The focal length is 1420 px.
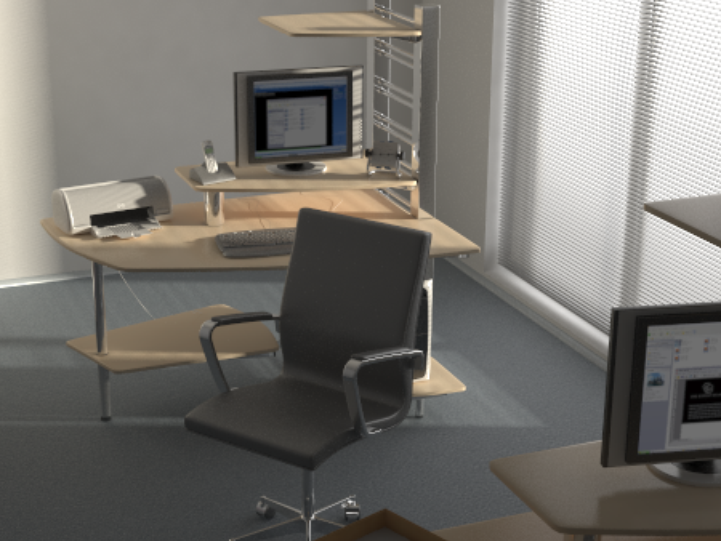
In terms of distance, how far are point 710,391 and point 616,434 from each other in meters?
0.23

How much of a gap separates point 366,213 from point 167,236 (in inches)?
32.2

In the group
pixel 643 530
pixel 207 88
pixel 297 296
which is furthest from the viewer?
pixel 207 88

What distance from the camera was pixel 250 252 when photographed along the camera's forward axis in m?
5.17

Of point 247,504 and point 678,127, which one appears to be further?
point 678,127

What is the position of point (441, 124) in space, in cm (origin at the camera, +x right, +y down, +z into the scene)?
(42, -76, 734)

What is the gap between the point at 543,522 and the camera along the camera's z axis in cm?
334

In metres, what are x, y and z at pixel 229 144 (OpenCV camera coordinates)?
(-0.67, -0.64, 7.22)

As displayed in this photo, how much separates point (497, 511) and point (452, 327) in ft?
5.65

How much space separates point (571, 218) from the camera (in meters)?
6.34

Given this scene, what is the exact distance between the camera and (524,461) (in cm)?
329

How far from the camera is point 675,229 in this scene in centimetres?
560

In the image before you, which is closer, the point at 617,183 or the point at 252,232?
the point at 252,232

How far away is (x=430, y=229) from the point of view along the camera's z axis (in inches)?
216

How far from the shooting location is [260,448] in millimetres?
4198

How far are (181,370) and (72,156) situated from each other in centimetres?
149

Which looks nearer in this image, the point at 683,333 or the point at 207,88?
the point at 683,333

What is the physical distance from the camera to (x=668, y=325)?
3070mm

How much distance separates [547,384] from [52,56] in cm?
282

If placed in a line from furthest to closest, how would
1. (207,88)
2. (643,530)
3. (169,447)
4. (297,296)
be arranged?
1. (207,88)
2. (169,447)
3. (297,296)
4. (643,530)

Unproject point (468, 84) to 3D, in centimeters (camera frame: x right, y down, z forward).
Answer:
(53, -92, 699)

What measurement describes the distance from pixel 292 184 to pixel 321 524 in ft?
4.85

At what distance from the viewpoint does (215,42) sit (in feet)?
23.0
